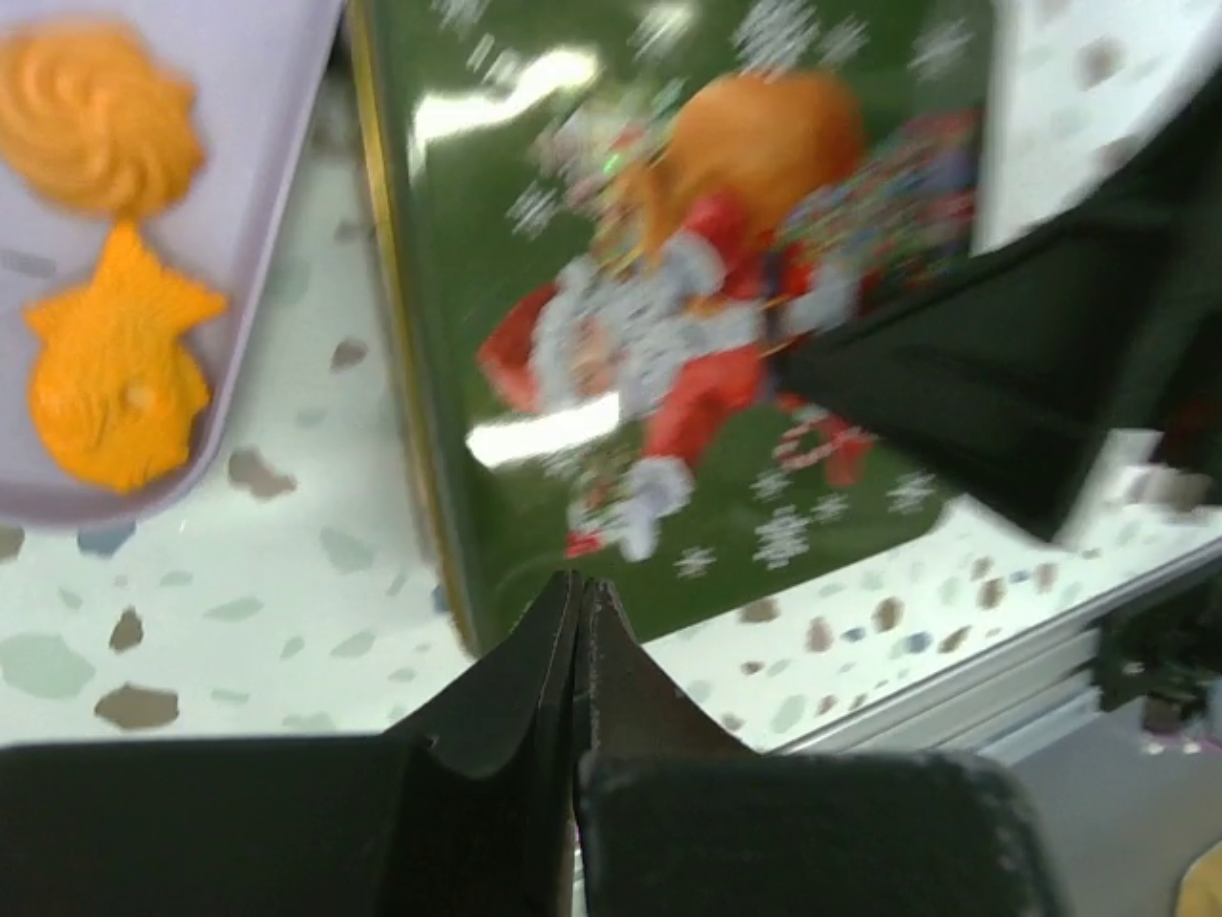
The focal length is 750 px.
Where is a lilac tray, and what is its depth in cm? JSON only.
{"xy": [270, 115], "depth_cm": 18.4}
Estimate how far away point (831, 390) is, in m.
0.189
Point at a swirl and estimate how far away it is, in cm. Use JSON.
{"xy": [96, 115], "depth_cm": 15.9}
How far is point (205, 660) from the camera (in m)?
0.222
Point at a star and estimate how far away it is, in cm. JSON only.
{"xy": [115, 373], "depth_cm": 17.3}
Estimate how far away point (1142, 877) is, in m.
0.577
